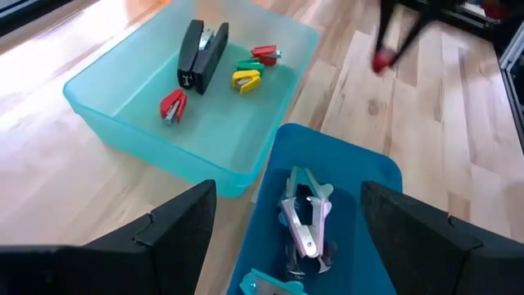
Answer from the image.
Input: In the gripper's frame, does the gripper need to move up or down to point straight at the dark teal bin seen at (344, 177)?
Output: down
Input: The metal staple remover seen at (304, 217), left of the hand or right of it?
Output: right
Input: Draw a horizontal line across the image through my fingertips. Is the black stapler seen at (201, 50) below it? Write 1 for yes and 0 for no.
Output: 0
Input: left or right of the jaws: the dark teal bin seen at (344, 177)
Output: right
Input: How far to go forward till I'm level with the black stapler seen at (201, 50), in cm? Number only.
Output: 28
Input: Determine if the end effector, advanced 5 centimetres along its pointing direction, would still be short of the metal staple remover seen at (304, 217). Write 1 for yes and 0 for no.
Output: 1
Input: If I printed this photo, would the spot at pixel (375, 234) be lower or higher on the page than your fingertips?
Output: lower
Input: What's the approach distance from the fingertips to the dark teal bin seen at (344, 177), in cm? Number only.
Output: 17
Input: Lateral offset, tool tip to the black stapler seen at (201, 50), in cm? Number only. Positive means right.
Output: -9
